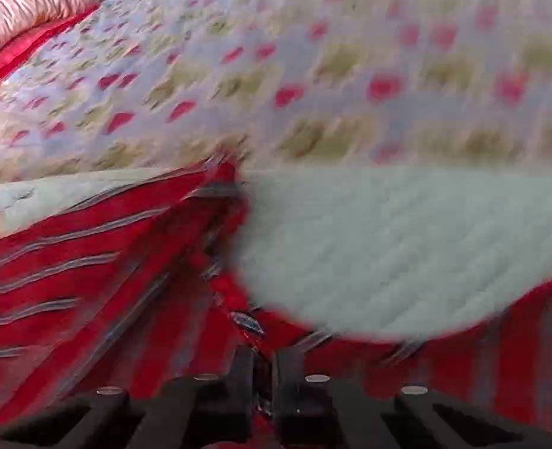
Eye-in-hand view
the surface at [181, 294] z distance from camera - 0.18 meters
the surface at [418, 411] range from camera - 0.07 meters
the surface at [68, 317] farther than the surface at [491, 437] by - 0.11 meters
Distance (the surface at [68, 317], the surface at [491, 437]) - 0.17 meters
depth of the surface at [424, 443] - 0.07 meters
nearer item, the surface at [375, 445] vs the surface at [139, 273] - the surface at [375, 445]
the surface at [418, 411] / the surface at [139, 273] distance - 0.14 meters
